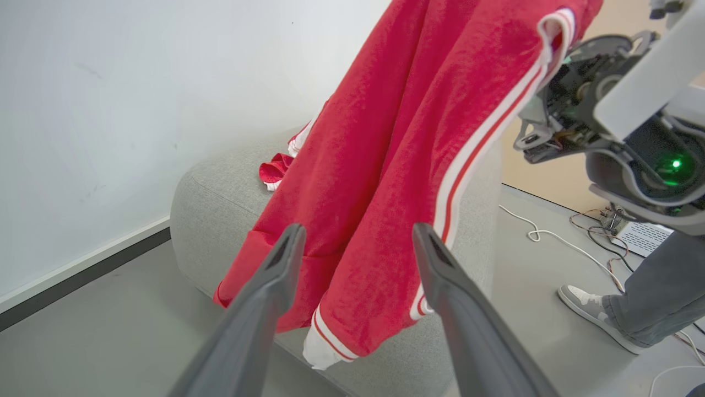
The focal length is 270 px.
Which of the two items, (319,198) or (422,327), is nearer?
(319,198)

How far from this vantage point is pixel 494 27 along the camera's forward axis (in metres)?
0.116

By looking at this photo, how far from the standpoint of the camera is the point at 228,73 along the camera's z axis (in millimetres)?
691

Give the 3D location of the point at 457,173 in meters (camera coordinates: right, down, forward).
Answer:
(0.051, -0.018, 0.131)

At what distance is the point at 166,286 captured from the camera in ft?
2.056

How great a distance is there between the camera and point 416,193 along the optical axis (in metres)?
0.145

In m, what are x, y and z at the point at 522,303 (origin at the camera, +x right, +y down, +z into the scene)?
(0.546, 0.301, 0.851)

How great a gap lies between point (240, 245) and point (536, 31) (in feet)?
1.342

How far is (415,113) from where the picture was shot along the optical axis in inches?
6.17

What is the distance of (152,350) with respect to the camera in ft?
1.677

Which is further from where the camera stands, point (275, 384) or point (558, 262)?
point (558, 262)

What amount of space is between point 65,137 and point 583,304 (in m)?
1.363

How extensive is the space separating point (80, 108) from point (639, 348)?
1.446 m

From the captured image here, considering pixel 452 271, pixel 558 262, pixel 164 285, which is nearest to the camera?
pixel 452 271

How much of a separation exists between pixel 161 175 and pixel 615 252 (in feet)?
5.848

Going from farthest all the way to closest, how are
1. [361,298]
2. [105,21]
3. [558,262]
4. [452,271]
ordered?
[558,262] → [105,21] → [361,298] → [452,271]

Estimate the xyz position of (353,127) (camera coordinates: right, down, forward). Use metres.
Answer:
(0.001, -0.053, 0.175)

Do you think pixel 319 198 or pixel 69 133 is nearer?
pixel 319 198

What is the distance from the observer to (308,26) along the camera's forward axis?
0.862 m

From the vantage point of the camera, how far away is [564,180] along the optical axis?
139.7 centimetres

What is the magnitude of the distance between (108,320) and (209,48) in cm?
63.8

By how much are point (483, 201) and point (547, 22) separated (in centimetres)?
47.4

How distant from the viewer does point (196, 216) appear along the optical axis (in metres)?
0.435
